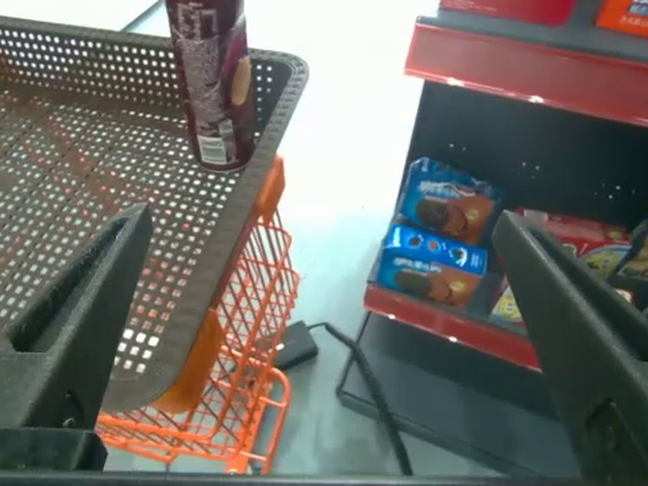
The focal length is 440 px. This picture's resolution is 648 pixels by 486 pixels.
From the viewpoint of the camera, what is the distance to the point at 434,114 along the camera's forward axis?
2.298 feet

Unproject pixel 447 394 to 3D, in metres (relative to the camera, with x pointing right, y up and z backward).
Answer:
(0.260, -0.325, -0.971)

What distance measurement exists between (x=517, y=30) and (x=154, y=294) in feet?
1.127

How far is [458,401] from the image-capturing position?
3.164 ft

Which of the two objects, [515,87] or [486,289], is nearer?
[515,87]

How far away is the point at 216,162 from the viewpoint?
39.7 centimetres

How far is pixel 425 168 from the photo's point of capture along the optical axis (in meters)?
0.708

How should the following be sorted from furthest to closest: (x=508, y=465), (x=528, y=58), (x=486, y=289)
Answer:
1. (x=508, y=465)
2. (x=486, y=289)
3. (x=528, y=58)

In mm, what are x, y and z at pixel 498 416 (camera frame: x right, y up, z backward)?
(360, -361, -952)

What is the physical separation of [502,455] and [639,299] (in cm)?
45.5

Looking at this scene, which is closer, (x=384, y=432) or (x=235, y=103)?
(x=235, y=103)

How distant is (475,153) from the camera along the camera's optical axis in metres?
0.698

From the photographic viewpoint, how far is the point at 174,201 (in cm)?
40.5

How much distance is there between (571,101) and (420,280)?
1.106ft

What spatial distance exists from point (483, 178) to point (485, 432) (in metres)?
0.540

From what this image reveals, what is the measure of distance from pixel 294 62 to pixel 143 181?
7.15 inches

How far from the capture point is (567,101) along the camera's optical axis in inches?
13.76

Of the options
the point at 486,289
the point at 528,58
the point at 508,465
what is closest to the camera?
the point at 528,58

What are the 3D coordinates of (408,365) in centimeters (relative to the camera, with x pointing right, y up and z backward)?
(18.4, -27.1, -100.3)

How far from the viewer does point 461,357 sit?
1.024 m

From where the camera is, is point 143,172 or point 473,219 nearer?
point 143,172

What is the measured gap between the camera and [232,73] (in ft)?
1.086

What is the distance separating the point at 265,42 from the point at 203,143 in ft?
5.387
